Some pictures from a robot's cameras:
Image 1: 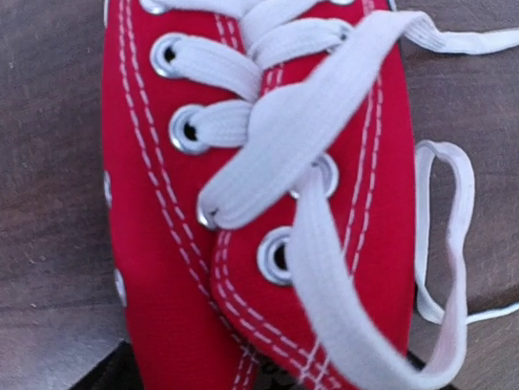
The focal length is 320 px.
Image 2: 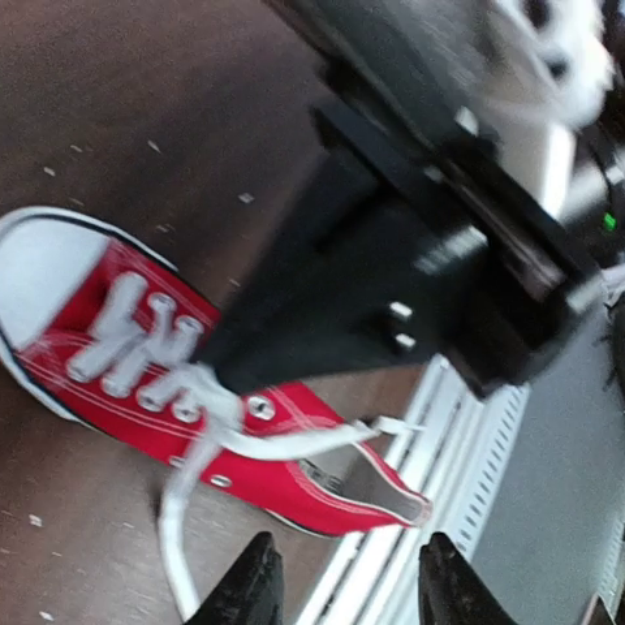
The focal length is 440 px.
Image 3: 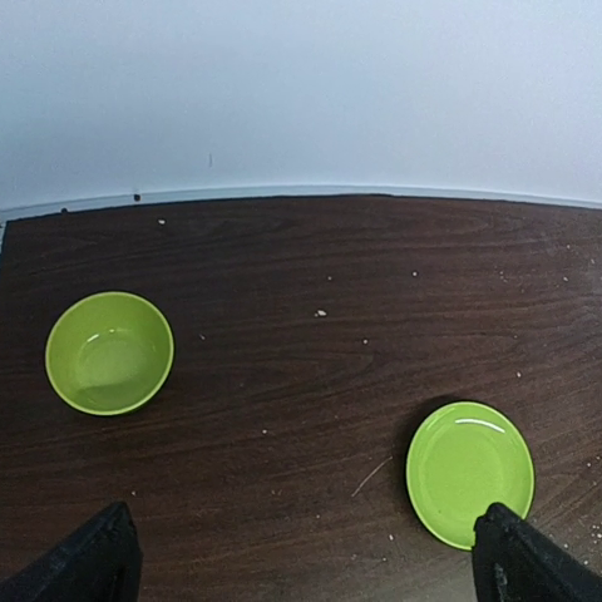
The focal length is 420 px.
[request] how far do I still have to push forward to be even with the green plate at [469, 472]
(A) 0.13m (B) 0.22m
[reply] B
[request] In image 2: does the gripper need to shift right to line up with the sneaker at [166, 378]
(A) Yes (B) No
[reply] B
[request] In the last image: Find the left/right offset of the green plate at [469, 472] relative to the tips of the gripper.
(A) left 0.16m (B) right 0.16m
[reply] B
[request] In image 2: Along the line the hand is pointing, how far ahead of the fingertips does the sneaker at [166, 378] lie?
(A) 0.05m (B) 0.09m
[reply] B
